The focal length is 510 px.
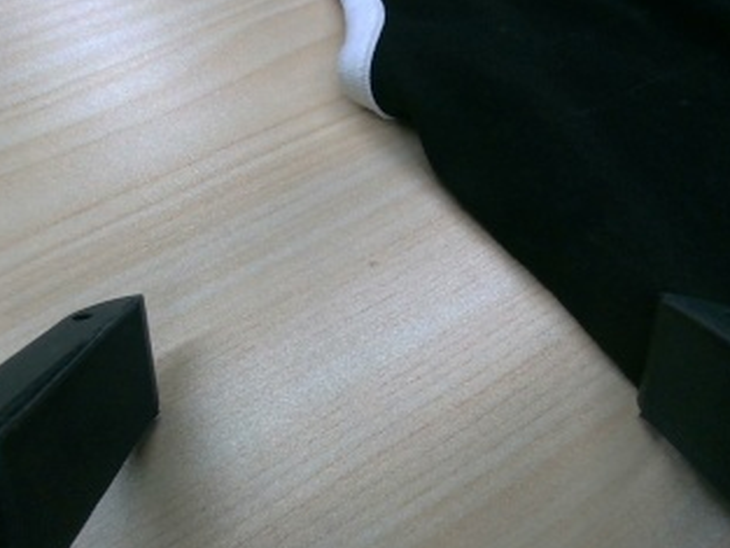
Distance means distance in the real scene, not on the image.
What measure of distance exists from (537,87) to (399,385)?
0.246 feet

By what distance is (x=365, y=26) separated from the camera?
140 millimetres

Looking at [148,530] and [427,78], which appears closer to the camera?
[148,530]

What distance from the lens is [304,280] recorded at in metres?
0.11

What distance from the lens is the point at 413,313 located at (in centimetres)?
11.0

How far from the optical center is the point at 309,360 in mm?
105

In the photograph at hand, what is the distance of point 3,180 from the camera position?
0.12 m

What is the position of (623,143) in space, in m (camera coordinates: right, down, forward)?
(0.059, -0.030, 0.117)

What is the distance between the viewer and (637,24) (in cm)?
15.0

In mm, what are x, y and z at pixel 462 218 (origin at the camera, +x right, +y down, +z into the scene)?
(21, -12, 111)

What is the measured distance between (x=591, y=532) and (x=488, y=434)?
2.4 centimetres

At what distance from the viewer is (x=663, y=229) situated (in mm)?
102

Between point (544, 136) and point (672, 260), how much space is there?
3.5 cm

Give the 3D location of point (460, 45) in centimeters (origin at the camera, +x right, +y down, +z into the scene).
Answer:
(2.3, -5.6, 12.5)

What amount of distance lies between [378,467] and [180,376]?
44mm

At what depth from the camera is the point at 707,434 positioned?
76 mm

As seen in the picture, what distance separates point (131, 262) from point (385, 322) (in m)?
0.06

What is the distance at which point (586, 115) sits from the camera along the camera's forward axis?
0.12 m

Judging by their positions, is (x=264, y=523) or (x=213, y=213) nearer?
(x=264, y=523)
